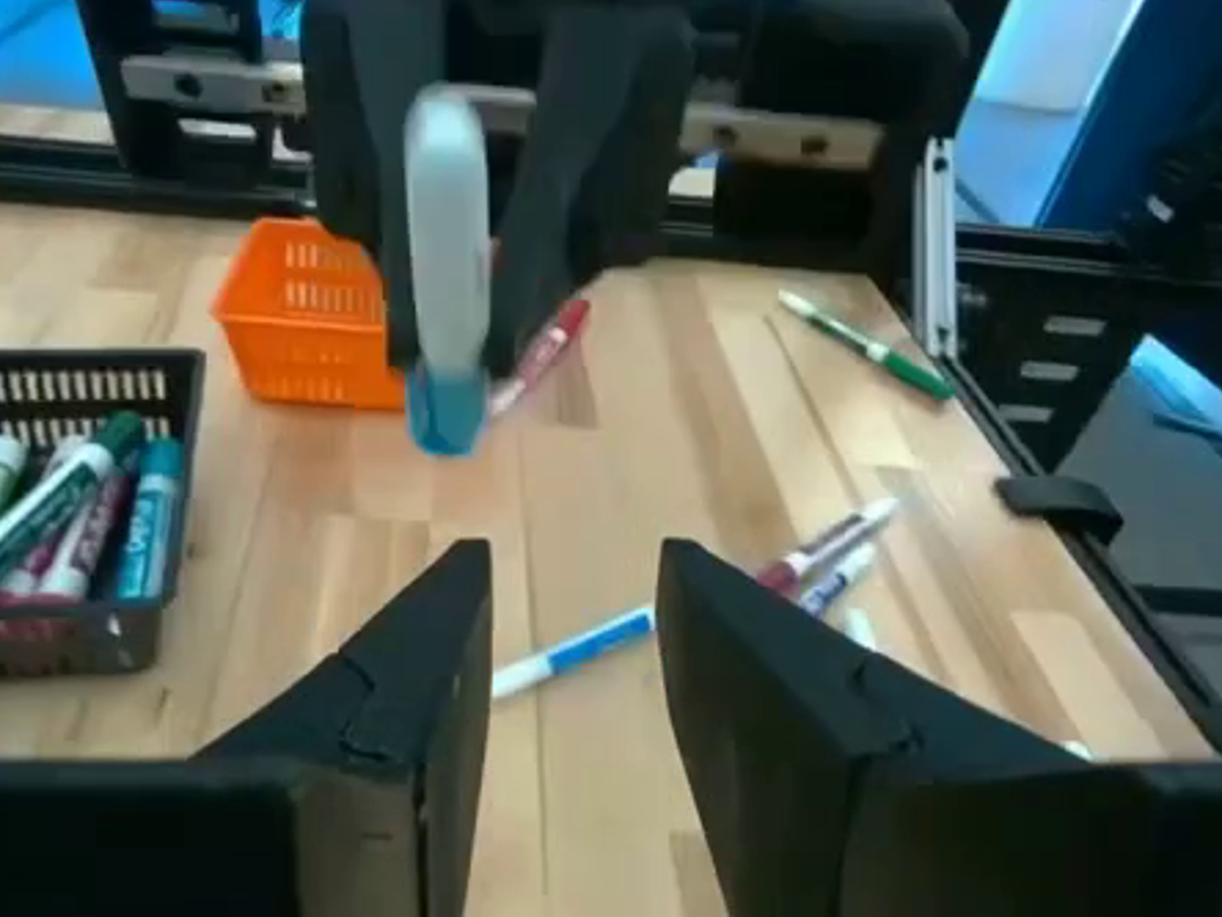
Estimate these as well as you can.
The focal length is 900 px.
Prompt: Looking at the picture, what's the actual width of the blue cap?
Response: 1.4cm

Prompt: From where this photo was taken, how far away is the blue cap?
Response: 15.6cm

